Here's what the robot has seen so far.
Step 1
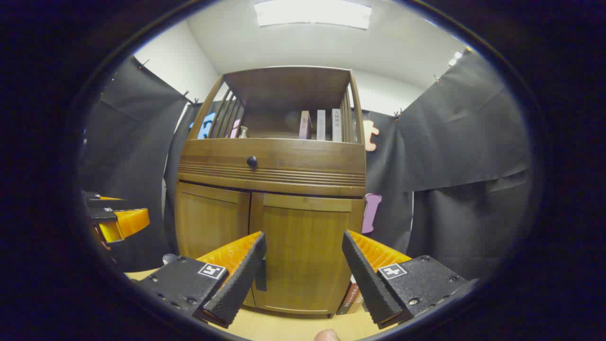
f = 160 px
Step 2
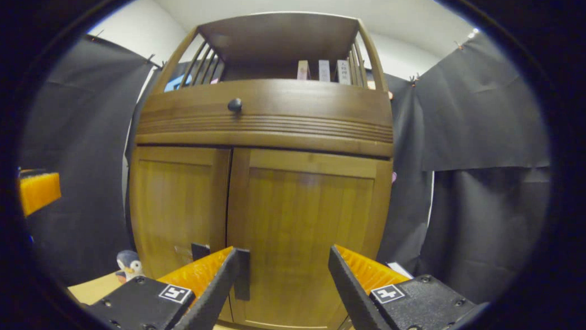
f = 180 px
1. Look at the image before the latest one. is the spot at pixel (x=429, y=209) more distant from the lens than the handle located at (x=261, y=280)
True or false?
true
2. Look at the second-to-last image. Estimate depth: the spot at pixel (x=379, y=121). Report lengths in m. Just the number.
1.196
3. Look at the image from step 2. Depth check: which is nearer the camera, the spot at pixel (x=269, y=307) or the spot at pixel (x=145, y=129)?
spot at pixel (x=269, y=307)
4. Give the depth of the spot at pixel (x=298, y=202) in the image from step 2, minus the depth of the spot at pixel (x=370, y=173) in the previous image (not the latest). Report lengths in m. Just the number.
-0.789
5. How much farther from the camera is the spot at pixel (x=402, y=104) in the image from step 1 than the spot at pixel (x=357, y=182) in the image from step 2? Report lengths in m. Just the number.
0.964
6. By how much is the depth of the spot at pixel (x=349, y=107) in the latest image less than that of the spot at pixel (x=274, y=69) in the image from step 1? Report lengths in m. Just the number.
0.284
